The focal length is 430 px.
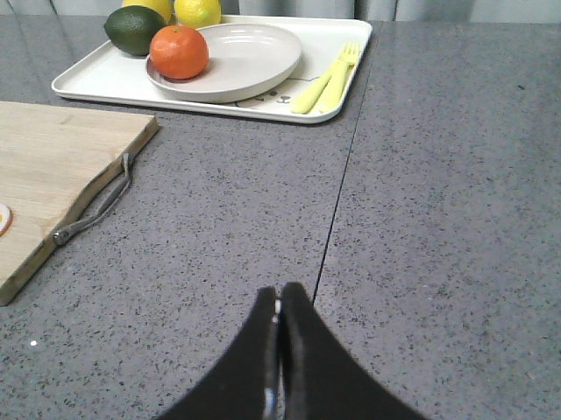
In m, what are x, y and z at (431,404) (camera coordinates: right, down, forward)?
(0.086, 0.115, 0.245)

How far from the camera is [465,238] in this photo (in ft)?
1.091

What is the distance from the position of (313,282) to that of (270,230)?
63mm

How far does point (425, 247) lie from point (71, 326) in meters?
0.262

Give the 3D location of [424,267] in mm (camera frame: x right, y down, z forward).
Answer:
(107, 49, 315)

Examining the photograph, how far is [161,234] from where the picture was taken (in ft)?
1.184

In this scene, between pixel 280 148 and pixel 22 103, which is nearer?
pixel 280 148

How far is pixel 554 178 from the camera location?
37.5 cm

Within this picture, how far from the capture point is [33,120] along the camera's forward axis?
1.599ft

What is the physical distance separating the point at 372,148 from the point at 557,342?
0.226 metres

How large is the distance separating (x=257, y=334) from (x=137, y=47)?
596mm

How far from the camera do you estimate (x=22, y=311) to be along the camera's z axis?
1.035 ft

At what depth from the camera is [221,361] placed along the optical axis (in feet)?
0.255

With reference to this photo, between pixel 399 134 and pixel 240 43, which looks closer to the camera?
pixel 399 134

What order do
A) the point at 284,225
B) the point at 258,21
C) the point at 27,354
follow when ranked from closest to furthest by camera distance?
the point at 27,354 < the point at 284,225 < the point at 258,21

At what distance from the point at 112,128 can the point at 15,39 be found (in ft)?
1.360

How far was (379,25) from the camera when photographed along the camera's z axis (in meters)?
0.651

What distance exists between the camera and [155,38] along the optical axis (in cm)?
53.1

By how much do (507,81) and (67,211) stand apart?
483 millimetres

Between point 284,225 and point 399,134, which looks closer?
point 284,225

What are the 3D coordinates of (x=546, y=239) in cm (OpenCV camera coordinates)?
(20.1, 3.0, 32.5)

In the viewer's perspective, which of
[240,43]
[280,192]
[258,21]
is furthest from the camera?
[258,21]

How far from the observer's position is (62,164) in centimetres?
42.0
